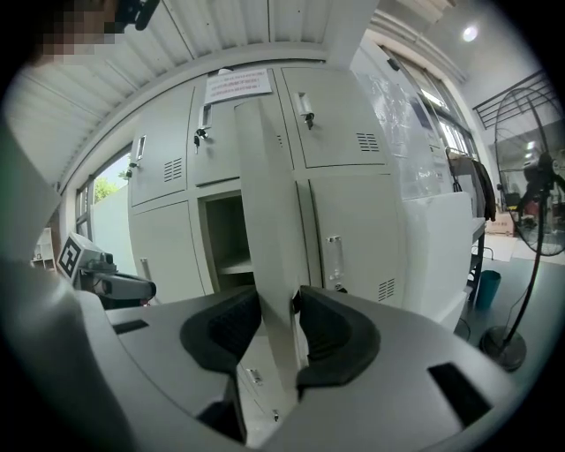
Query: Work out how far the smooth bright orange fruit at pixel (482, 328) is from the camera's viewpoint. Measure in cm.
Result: I'd need a view that shows the smooth bright orange fruit, and this one doesn't.
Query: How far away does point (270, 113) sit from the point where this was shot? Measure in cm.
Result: 31.2 centimetres
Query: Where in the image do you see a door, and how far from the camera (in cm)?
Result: (267, 212), 9.2 centimetres
